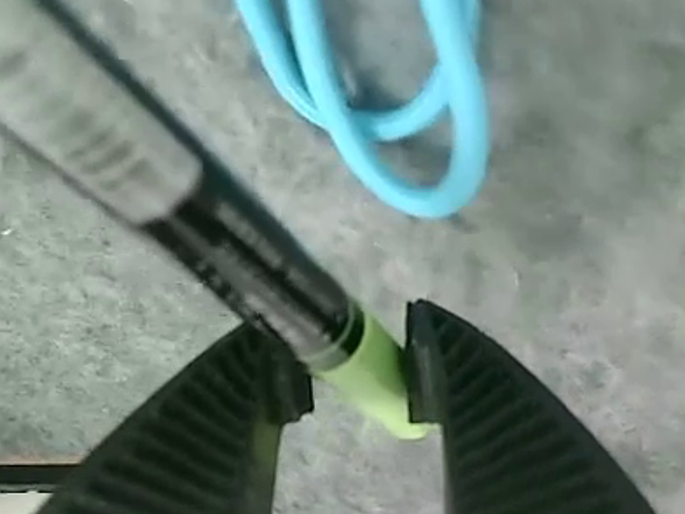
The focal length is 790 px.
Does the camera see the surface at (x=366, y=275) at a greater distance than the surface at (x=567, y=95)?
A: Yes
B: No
A
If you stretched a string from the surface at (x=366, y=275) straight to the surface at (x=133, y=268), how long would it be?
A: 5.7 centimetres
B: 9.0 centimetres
A
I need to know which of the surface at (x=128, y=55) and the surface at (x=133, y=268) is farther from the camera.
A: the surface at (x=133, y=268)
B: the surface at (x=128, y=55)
A
